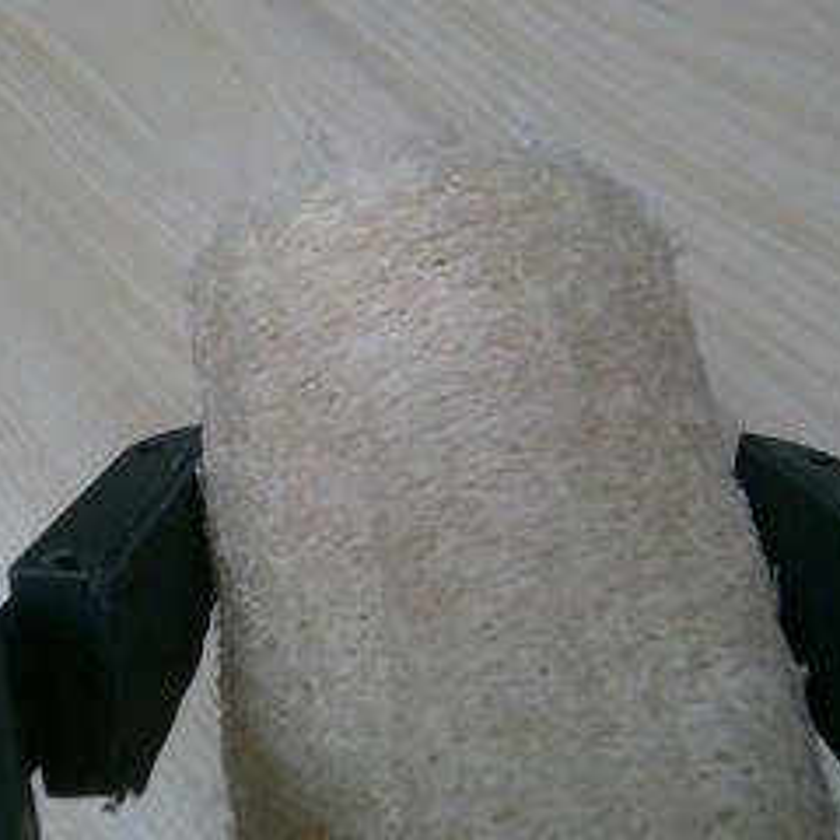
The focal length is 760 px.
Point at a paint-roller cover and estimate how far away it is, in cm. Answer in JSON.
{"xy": [509, 673], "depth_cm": 6.4}
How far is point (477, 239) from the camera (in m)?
0.076
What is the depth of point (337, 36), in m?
0.206
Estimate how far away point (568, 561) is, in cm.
6.7
